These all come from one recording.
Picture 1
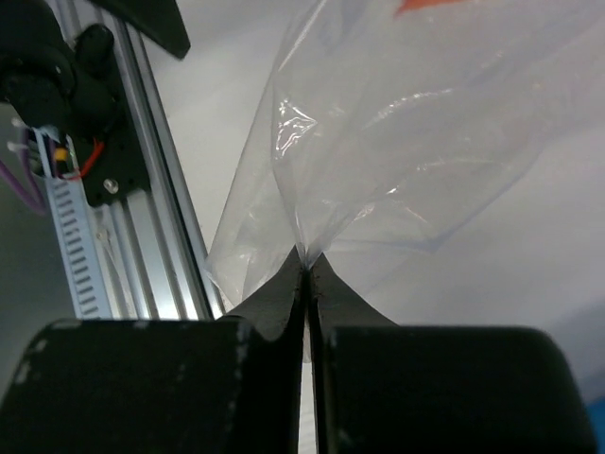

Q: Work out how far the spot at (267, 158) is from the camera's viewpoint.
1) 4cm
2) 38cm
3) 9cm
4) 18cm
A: 2
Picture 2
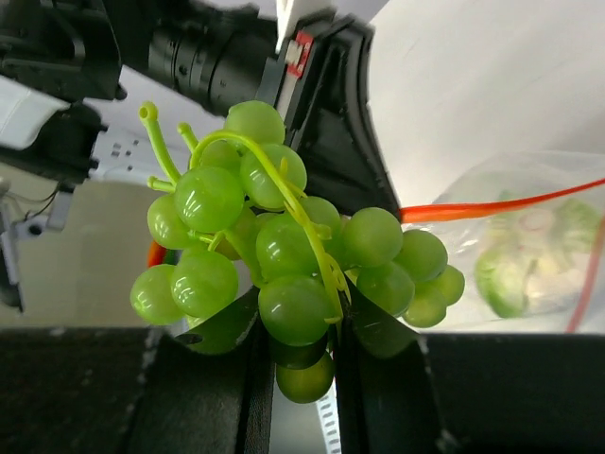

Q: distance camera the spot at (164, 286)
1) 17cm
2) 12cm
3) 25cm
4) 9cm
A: 2
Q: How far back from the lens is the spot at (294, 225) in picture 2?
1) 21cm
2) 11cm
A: 2
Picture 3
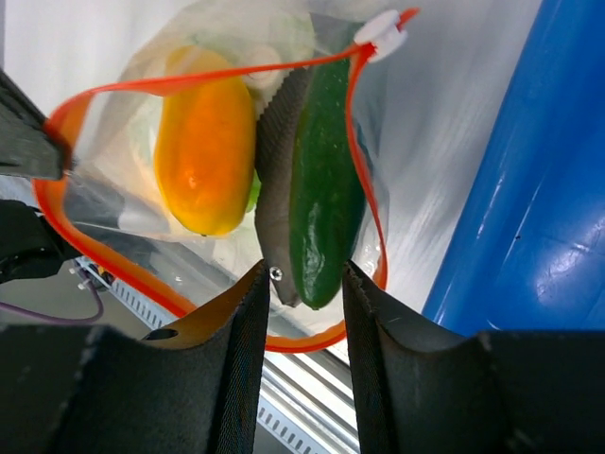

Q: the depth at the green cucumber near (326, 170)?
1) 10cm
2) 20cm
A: 2
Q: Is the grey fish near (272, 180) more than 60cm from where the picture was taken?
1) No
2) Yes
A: 1
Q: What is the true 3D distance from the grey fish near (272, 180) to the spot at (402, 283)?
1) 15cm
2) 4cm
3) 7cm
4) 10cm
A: 1
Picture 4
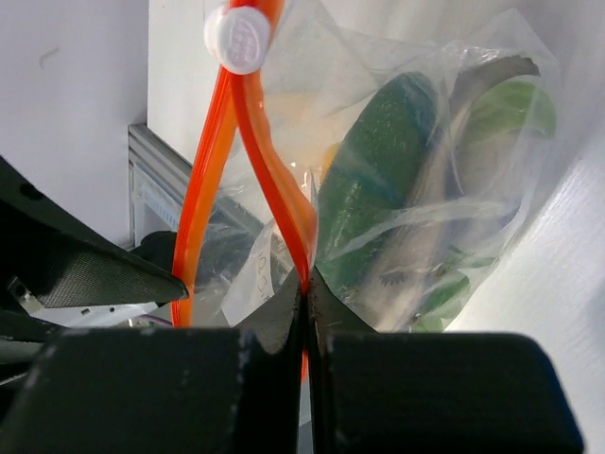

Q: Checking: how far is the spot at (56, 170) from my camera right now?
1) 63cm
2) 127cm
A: 1
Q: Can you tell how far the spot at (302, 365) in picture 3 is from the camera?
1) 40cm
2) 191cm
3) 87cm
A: 1
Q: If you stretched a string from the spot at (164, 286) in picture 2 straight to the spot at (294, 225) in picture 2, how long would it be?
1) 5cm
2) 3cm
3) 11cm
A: 1
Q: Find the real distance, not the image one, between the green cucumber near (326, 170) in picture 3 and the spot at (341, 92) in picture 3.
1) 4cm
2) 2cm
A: 1
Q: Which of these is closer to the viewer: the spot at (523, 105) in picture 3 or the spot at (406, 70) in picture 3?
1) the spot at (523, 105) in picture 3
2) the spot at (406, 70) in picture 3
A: 1
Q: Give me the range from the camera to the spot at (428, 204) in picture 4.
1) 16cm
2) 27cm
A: 2
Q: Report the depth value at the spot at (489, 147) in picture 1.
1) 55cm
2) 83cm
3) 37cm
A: 3
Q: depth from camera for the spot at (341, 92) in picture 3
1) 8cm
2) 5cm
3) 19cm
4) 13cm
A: 3
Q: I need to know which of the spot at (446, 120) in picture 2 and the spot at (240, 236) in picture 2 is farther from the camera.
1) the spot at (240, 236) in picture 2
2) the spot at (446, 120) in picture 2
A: 2
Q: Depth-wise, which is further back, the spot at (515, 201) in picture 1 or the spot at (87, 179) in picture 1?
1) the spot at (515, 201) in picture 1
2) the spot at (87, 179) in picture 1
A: 2
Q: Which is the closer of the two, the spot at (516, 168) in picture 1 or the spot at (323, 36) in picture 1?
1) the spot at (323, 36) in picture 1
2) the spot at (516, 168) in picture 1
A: 2
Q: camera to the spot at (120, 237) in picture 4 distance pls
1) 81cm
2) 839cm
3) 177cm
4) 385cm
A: 1
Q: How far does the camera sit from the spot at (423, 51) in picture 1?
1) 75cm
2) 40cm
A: 2
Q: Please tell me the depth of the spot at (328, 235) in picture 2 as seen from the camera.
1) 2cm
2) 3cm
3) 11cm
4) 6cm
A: 3
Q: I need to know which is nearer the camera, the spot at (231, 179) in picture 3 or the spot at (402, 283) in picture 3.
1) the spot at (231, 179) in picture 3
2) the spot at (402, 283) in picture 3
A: 1
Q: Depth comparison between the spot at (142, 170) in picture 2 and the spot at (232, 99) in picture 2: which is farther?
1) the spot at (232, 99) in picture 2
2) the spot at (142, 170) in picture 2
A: 2
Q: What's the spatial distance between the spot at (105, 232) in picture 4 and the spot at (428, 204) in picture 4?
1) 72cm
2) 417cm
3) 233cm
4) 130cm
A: 1
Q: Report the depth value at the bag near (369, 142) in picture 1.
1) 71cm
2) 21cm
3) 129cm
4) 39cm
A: 4
